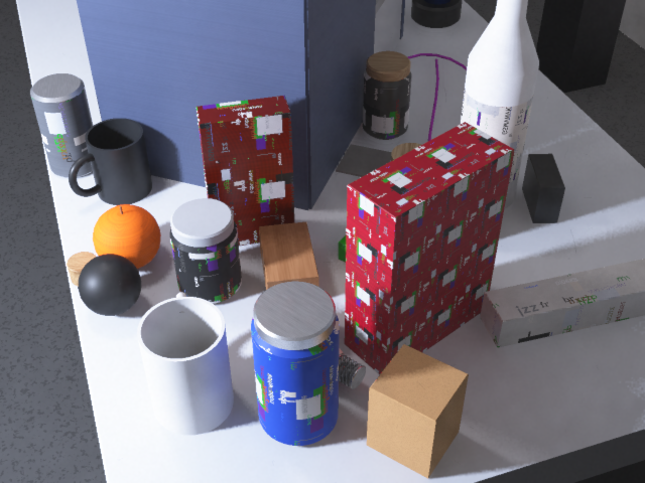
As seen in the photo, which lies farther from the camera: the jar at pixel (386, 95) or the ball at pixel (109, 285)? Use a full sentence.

For the jar at pixel (386, 95) versus the ball at pixel (109, 285), the deeper object is the jar.

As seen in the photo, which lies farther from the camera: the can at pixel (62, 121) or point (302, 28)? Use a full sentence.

For the can at pixel (62, 121) versus point (302, 28), the deeper object is the can at pixel (62, 121).

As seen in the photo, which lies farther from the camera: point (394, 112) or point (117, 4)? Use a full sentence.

For point (394, 112) versus point (117, 4), the deeper object is point (394, 112).

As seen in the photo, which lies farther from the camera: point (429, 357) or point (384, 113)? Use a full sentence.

For point (429, 357) versus point (384, 113), the deeper object is point (384, 113).

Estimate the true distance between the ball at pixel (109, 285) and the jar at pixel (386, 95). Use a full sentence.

Taking depth into account, the ball at pixel (109, 285) and the jar at pixel (386, 95) are 17.6 inches apart.

